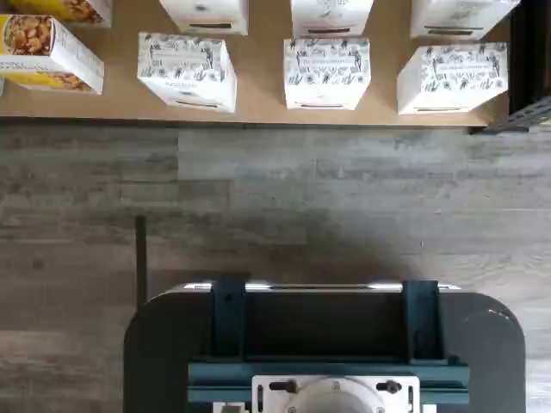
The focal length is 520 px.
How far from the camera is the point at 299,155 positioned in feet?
3.211

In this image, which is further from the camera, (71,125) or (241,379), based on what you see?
(71,125)

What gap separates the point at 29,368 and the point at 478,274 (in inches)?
33.87

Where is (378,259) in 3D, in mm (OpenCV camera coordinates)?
(179, 81, 971)

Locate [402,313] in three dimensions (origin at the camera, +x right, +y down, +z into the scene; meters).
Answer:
(0.144, 0.118, 0.628)

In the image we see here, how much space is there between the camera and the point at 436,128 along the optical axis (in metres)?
0.974

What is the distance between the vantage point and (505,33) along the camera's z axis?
91.4cm

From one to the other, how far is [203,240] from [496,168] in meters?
0.563

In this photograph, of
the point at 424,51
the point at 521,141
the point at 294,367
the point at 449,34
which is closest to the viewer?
the point at 294,367

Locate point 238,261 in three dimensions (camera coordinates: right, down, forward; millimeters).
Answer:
(-85, 87, 979)

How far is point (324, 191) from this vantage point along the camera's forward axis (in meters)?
0.976

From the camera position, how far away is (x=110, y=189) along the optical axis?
98.7cm

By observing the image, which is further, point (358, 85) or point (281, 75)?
point (281, 75)

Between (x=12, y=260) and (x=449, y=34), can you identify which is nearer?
(x=449, y=34)

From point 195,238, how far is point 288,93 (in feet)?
1.134

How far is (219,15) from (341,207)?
39.7 centimetres

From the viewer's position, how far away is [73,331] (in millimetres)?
986

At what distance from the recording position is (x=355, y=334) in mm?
629

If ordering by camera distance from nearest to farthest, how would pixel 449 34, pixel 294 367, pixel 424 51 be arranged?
pixel 294 367 → pixel 424 51 → pixel 449 34

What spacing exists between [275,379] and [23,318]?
634 millimetres

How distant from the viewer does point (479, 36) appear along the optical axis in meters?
0.880

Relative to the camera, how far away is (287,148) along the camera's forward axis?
38.57 inches

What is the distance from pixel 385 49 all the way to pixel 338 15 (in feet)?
0.448
